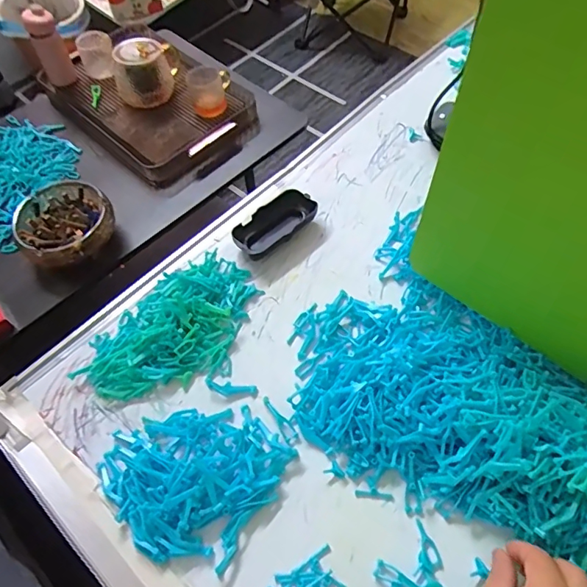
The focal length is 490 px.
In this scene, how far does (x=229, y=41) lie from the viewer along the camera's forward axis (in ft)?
5.459

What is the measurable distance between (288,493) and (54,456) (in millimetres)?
227

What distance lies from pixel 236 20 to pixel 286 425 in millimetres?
1575

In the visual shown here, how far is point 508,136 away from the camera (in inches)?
21.37

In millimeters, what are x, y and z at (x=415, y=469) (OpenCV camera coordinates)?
(111, 160, 450)

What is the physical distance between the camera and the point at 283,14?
1.703 metres

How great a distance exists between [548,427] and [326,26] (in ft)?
5.474

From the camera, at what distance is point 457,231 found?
0.550m

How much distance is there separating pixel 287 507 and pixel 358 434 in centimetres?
9.1

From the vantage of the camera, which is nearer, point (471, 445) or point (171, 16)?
point (471, 445)

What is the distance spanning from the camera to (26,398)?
0.508 m

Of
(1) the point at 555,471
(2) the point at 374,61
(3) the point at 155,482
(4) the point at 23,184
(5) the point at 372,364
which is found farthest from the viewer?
(2) the point at 374,61

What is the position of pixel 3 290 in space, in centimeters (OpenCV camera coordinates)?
(-43.1, -0.5, 73.5)

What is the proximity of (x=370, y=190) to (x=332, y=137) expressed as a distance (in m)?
0.110

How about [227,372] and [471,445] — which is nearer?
[471,445]

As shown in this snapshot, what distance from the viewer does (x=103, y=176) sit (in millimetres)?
824

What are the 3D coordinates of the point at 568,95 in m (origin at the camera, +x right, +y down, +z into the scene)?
(0.296, -0.213, 0.532)

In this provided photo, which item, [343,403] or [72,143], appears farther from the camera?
[72,143]

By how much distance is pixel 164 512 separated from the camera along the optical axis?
16.73 inches

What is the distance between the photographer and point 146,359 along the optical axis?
514 millimetres

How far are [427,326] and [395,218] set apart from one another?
151 mm

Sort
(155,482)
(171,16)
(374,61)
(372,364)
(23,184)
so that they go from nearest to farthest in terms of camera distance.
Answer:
(155,482) → (372,364) → (23,184) → (171,16) → (374,61)

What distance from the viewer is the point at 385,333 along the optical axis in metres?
0.525
